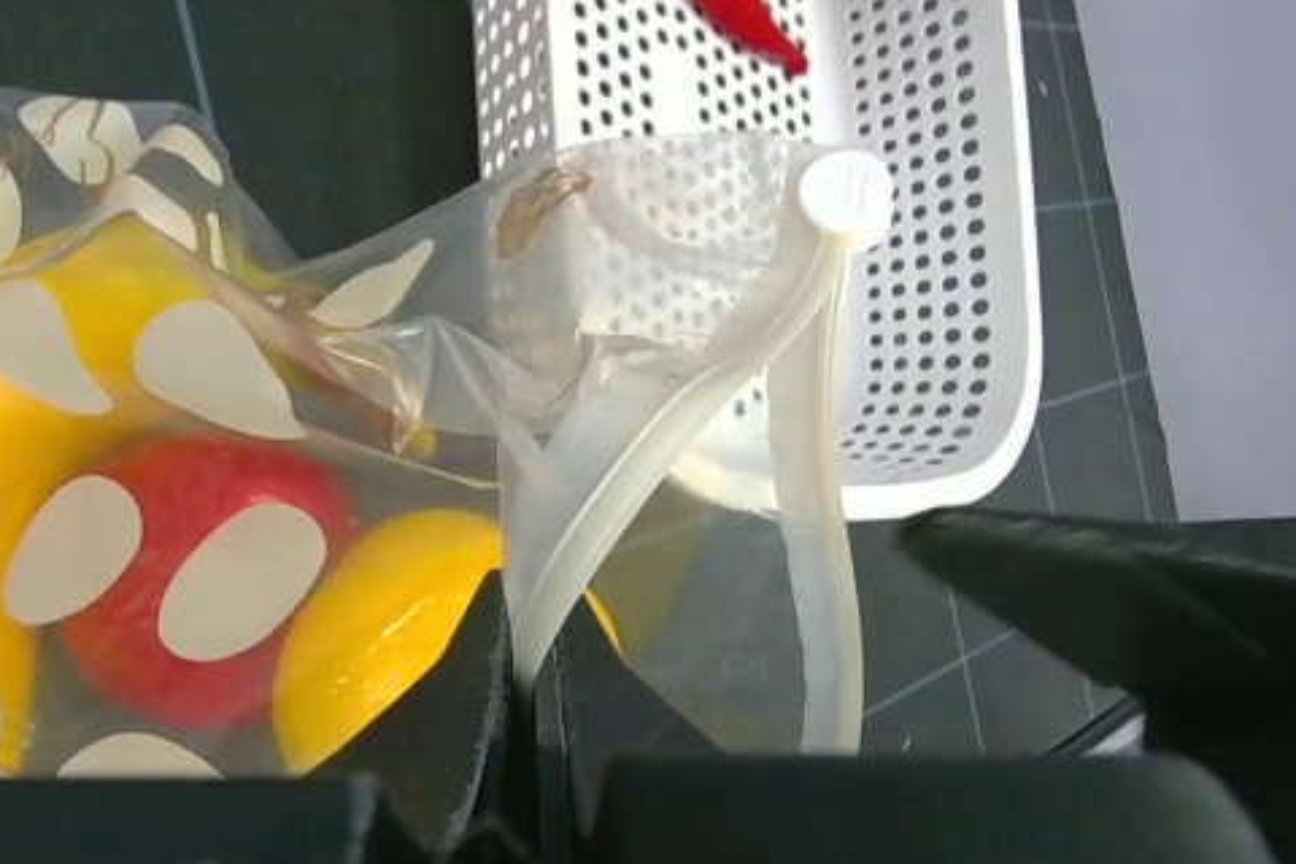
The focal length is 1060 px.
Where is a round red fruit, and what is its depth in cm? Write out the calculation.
Position in the image: (244, 519)
Edge pixels: (176, 721), (236, 441)
Size in the image = √((236 - 176)² + (721 - 441)²) = 286 px
Physical size ≈ 6.9 cm
Distance = focal length · physical size / size in the image = 1060 · 6.9 / 286 = 25.6 cm
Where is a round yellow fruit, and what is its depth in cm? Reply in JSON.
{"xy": [352, 641], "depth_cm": 25.9}
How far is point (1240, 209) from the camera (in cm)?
65.3
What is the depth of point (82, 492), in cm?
25.2
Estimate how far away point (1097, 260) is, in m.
0.634
